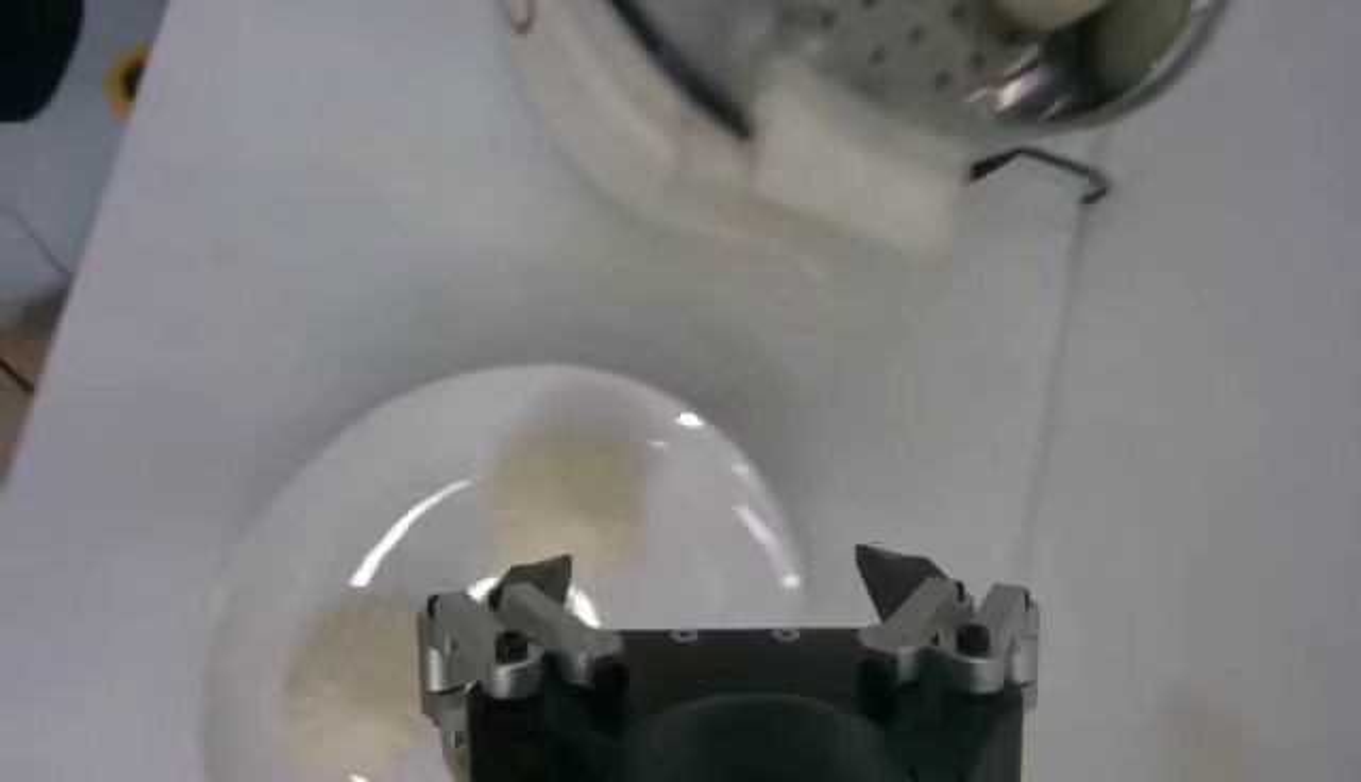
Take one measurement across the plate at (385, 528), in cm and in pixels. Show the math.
Real span ≈ 29.5 cm
Opposite edges: (210, 657), (740, 454)
Apparent span = √((740 − 210)² + (657 − 454)²) = 568 px
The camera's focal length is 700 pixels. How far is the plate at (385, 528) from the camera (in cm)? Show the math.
Depth = focal length × real span / apparent span = 700 × 29.5 / 568 = 36.4 cm
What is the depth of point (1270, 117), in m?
0.468
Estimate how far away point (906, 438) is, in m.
0.495
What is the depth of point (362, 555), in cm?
35.8
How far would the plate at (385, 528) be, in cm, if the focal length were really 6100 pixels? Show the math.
Depth = focal length × real span / apparent span = 6100 × 29.5 / 568 = 316.8 cm
